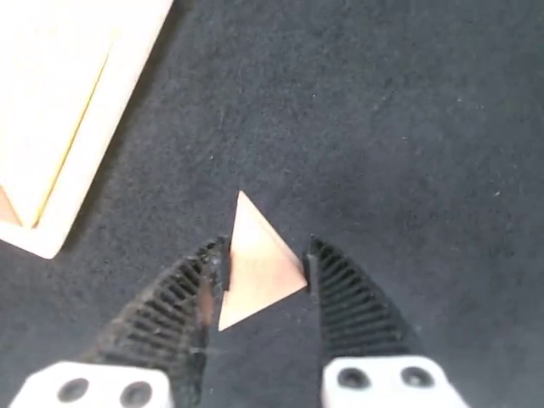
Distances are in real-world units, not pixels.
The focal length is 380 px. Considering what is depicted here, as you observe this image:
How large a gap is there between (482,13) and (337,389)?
0.485ft

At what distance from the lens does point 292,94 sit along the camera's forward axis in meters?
0.153

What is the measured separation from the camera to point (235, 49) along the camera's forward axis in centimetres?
14.5

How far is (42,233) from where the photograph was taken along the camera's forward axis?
0.162 meters

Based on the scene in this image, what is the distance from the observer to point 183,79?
148 mm

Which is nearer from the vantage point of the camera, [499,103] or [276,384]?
[499,103]

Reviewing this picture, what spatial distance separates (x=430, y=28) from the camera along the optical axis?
0.148 meters

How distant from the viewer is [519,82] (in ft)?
0.522

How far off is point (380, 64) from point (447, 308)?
12.7cm

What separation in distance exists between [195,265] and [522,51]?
15.2 cm

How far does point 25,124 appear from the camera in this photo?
0.146 meters

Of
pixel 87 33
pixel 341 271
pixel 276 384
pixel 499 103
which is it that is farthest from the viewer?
pixel 276 384

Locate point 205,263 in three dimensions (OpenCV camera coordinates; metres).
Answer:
(-0.018, 0.019, 0.112)

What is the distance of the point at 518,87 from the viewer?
160mm

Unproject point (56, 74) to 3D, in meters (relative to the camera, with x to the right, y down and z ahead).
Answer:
(-0.076, -0.045, 0.141)

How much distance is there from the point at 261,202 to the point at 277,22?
0.072 meters

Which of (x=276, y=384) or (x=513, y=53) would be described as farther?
(x=276, y=384)
